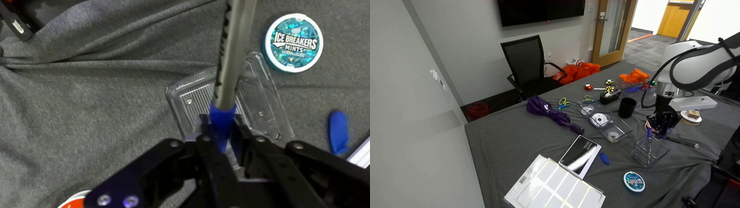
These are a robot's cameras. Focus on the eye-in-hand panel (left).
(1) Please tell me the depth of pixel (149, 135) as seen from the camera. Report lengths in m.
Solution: 0.310 m
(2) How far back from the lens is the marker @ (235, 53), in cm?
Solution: 12.8 cm
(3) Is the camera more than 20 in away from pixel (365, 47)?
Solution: Nope
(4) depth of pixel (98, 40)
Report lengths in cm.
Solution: 29.4 cm
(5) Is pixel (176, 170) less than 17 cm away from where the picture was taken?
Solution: Yep
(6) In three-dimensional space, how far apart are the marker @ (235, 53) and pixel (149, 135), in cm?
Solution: 21.1 cm
